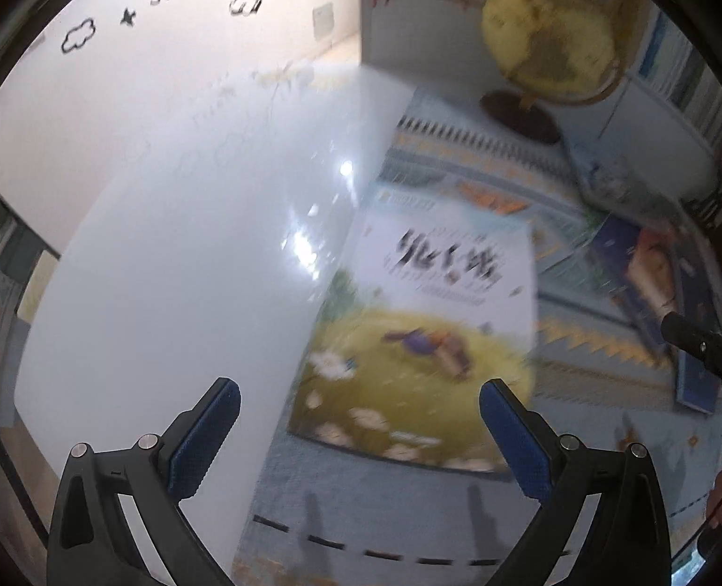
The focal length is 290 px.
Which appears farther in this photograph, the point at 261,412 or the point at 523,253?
the point at 523,253

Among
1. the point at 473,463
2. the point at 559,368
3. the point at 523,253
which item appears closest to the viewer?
the point at 473,463

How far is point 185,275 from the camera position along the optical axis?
233 mm

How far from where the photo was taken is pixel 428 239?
239 mm

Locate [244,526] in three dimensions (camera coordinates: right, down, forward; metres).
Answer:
(-0.083, 0.165, 0.141)

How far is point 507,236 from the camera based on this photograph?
24.2cm

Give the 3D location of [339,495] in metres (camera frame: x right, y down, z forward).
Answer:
(-0.014, 0.135, 0.157)

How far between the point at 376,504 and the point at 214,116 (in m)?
0.54

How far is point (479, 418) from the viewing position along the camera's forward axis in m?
0.17

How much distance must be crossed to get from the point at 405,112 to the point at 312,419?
0.38m

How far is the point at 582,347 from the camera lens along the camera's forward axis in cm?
19.9

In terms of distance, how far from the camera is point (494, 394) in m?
0.10

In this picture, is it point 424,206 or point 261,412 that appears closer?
point 261,412

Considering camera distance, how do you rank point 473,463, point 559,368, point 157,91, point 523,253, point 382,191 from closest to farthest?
1. point 473,463
2. point 559,368
3. point 523,253
4. point 382,191
5. point 157,91

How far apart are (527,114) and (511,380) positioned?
1.276 feet

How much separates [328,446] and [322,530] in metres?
0.06

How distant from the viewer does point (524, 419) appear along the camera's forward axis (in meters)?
0.08

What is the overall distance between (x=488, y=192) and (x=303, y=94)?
31.7cm

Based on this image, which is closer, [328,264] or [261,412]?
[261,412]

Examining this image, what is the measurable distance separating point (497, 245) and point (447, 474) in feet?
0.63

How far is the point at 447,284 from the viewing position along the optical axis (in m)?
0.22

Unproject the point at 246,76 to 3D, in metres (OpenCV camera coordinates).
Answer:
(-0.230, -0.444, 0.429)

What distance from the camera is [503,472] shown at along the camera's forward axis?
0.524 feet
